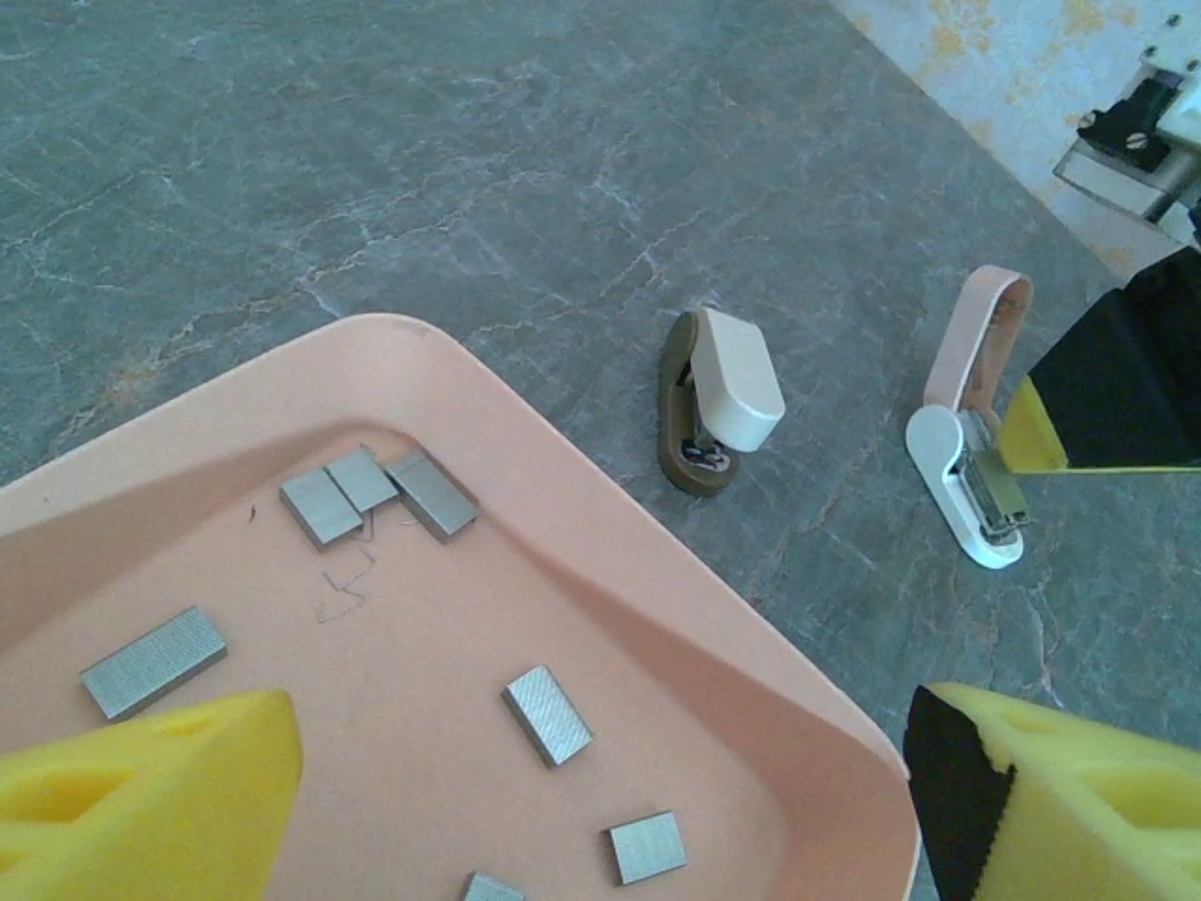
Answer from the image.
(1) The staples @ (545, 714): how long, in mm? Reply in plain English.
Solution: 23 millimeters, roughly.
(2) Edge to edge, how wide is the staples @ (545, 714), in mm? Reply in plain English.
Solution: About 13 millimeters across.
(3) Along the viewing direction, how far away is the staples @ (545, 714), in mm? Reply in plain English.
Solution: Depth: 183 millimeters.
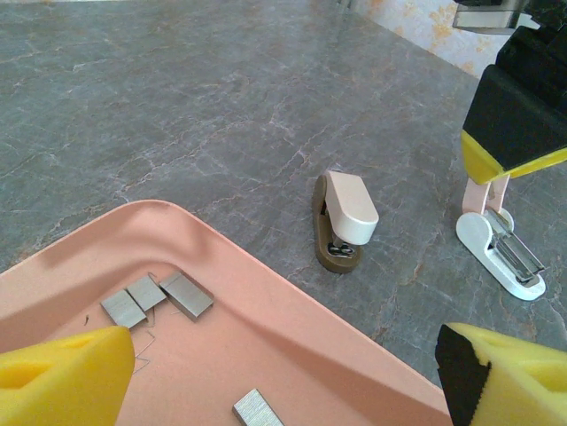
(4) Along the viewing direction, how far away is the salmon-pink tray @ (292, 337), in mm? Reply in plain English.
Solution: Depth: 158 millimeters.
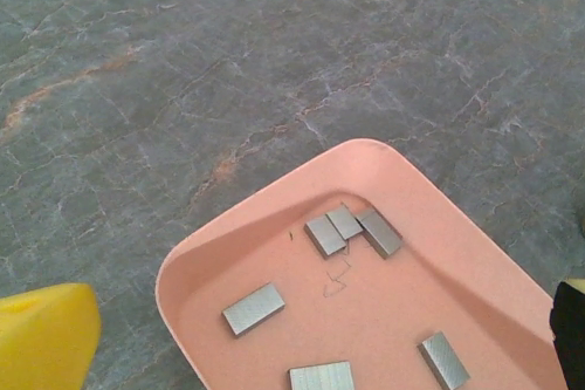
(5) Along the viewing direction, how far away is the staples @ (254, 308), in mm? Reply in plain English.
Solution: Depth: 203 millimeters.
